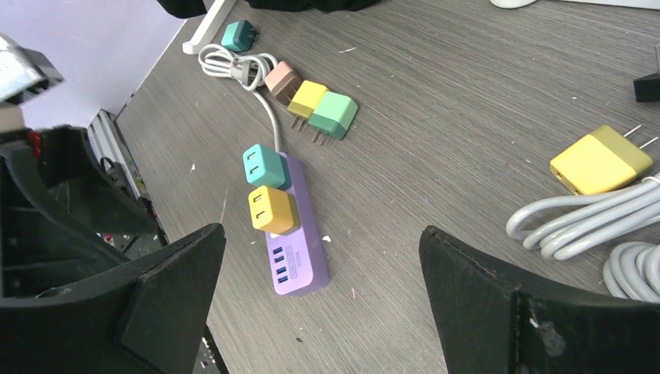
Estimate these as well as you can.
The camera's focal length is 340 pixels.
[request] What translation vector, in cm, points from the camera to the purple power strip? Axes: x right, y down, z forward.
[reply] (-2.4, 6.2, 33.8)
